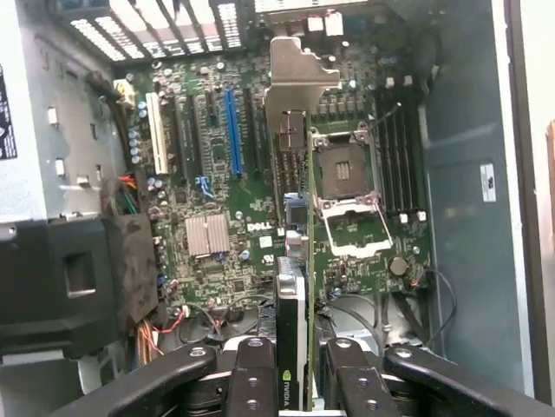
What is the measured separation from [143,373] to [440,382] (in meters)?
0.075

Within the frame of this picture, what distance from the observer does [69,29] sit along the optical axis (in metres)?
0.286

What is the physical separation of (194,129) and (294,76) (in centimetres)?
26.2

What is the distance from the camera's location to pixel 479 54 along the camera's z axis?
0.266m

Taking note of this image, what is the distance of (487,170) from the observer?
0.273 m

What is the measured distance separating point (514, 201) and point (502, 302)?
8.4 centimetres

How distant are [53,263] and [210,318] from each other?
18.3cm

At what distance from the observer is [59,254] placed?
23.7cm

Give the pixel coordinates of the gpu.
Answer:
[294, 261]

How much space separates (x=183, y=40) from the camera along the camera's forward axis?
33.5 centimetres

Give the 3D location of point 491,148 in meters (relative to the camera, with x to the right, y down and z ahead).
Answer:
(0.169, -0.050, 0.267)

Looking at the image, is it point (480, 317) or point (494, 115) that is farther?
point (480, 317)

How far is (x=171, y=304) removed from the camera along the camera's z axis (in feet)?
1.257

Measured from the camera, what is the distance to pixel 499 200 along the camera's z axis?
10.32 inches

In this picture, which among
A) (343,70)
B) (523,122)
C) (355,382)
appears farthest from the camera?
(343,70)

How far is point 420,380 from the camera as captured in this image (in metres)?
0.090

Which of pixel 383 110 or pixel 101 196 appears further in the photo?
pixel 383 110

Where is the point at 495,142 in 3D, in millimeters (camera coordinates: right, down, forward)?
(169, -54, 260)
